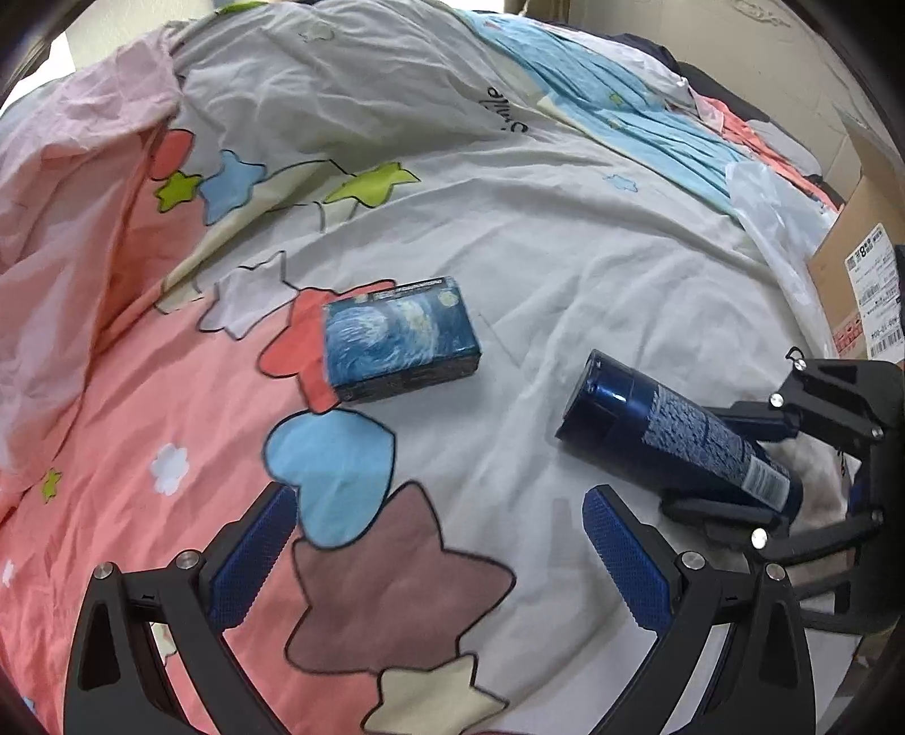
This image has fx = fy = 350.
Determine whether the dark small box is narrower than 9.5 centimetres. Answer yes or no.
yes
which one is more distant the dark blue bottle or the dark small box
dark small box
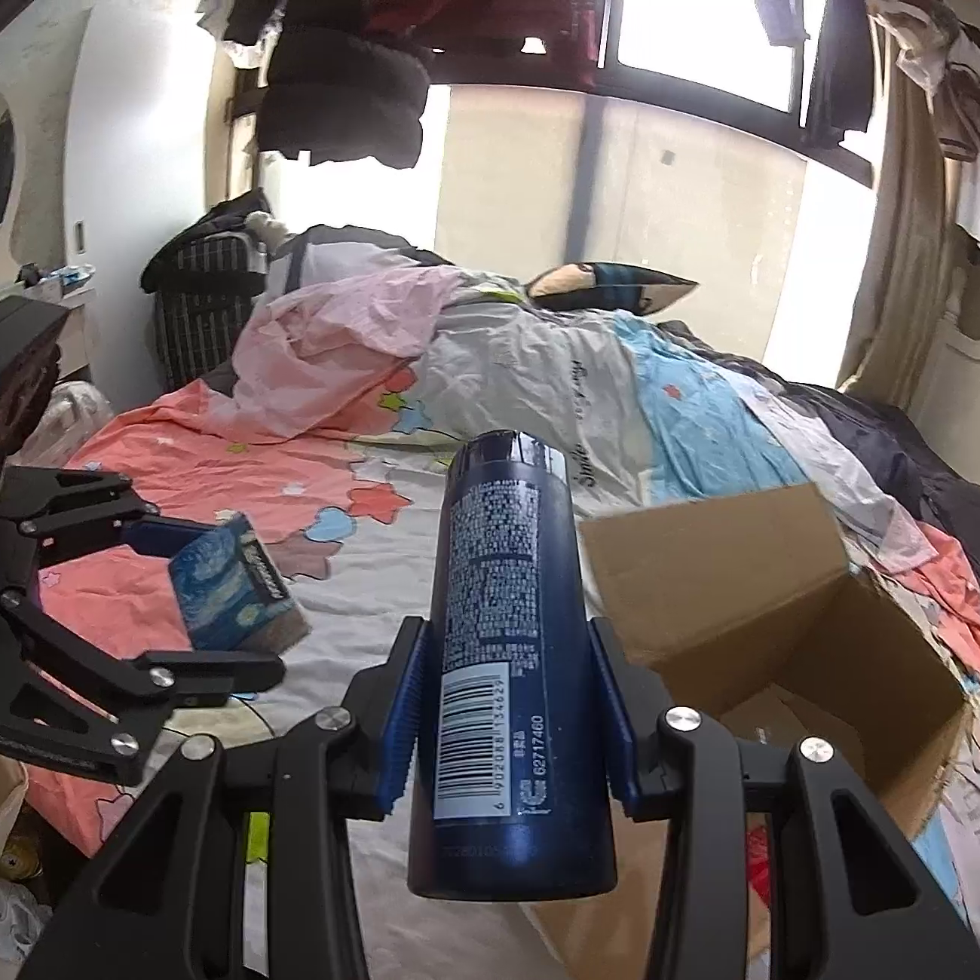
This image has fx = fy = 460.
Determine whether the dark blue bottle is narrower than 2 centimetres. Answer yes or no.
no
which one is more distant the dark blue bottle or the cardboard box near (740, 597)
cardboard box
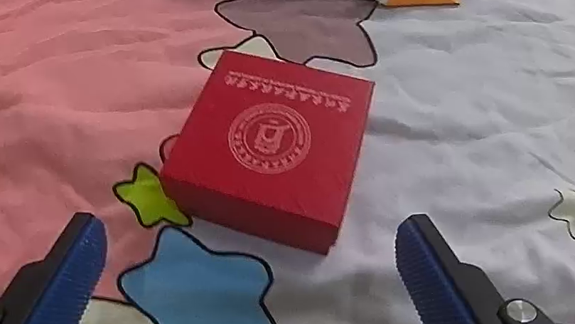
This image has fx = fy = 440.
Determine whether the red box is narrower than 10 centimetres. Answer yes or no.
yes
